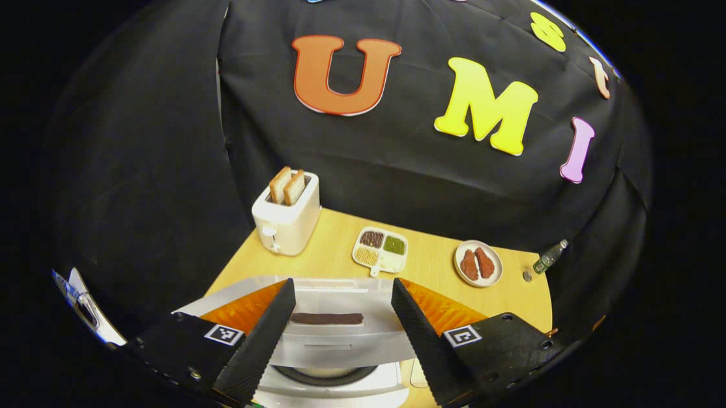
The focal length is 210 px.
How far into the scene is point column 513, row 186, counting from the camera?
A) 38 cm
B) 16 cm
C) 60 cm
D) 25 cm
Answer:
C) 60 cm
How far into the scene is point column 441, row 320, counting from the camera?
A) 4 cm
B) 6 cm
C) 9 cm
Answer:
C) 9 cm
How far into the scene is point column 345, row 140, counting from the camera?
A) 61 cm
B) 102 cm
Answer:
A) 61 cm
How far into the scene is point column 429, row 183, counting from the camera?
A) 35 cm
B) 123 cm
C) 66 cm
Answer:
C) 66 cm
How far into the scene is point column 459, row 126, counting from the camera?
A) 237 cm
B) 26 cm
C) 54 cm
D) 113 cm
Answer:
C) 54 cm
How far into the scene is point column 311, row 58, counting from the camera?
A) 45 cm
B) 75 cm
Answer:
A) 45 cm
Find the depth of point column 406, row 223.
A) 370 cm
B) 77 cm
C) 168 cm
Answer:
B) 77 cm
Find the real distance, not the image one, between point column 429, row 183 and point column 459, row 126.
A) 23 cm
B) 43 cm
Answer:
A) 23 cm
